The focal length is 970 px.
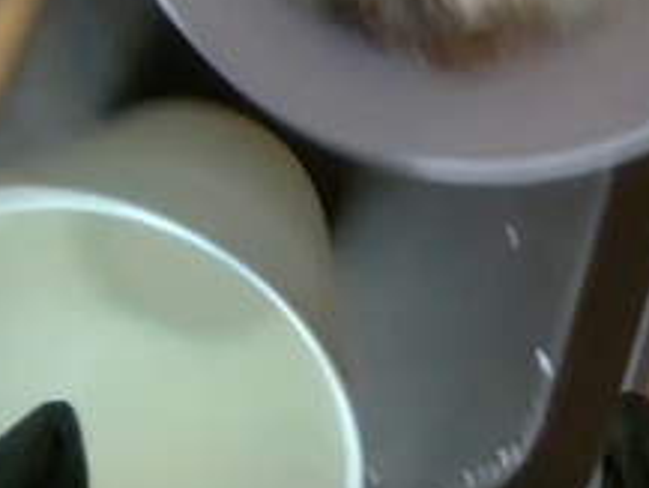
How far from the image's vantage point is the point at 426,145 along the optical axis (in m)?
0.16

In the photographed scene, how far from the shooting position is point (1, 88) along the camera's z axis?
20.5 centimetres

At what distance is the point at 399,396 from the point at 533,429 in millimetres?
32

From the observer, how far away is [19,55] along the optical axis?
20.2 centimetres

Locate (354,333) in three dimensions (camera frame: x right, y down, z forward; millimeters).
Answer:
(7, 20, 222)

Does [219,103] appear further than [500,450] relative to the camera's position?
No

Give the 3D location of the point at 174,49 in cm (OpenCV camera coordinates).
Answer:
(-3.1, -4.1, 20.0)

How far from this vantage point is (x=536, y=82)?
0.572 feet

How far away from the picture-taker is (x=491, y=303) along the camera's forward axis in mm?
218

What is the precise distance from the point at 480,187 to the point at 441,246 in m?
0.02

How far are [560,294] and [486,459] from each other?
1.77 inches

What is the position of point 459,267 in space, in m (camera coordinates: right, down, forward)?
(0.030, 0.005, 0.215)

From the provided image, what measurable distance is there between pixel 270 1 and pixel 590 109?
0.199ft

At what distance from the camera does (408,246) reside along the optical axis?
0.702 ft

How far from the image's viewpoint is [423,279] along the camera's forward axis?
217 millimetres

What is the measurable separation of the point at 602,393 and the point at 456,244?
0.05 metres

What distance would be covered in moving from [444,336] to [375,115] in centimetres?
7.2

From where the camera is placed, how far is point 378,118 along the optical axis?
0.17m

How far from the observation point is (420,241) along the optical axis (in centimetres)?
21.3
